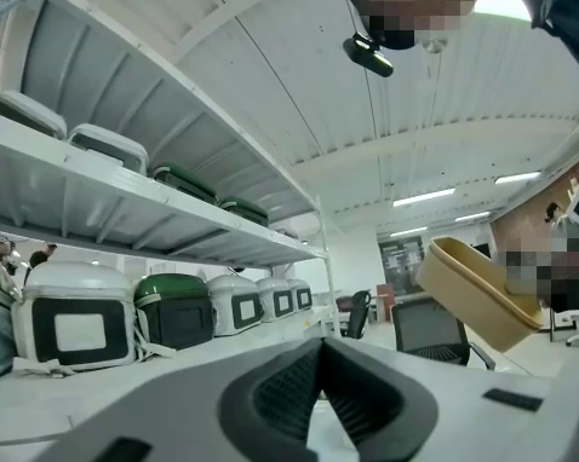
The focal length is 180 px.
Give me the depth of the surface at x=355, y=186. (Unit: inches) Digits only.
123.9

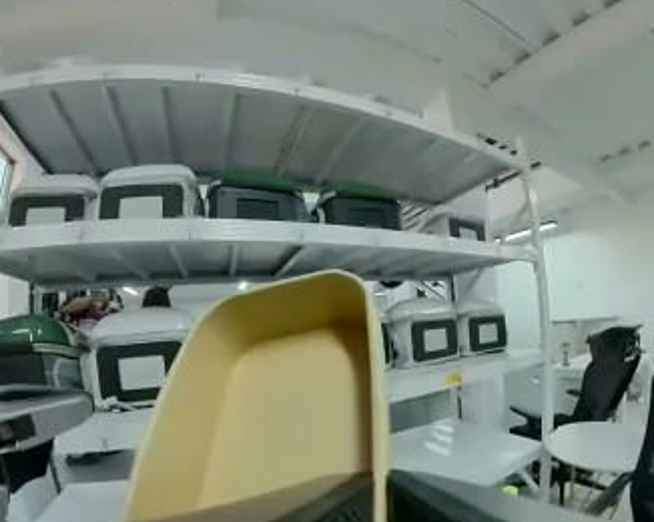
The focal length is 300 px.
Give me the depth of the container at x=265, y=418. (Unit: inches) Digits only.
5.7

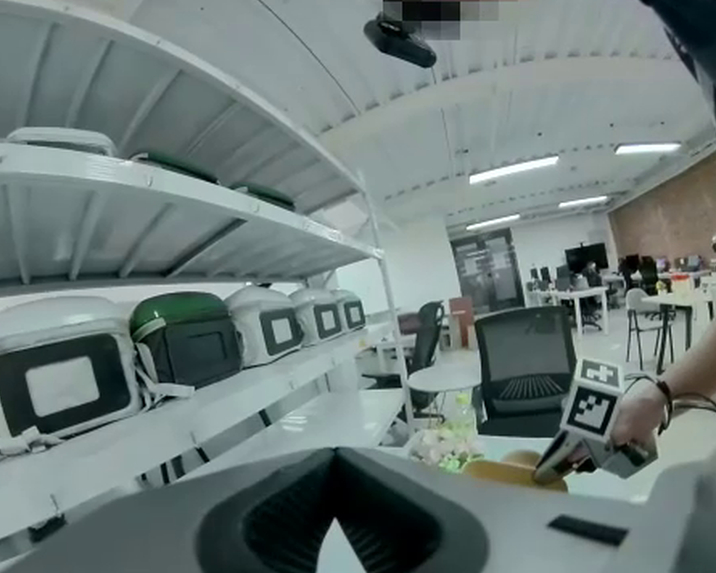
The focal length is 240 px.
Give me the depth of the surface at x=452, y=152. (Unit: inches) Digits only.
115.2

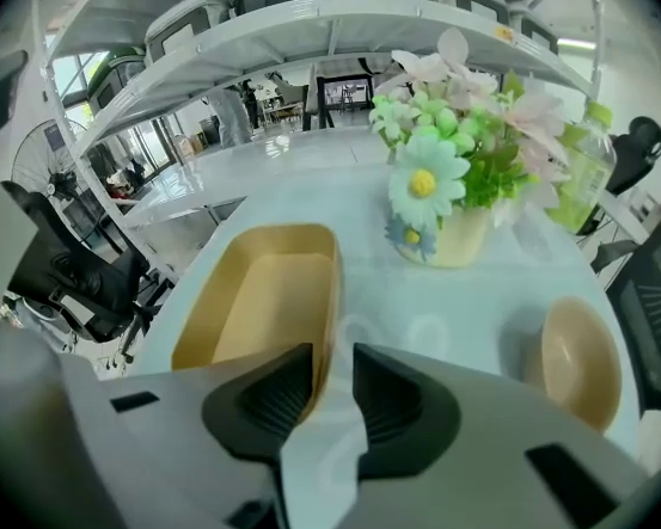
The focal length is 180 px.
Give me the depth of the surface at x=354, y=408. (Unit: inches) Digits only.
4.5

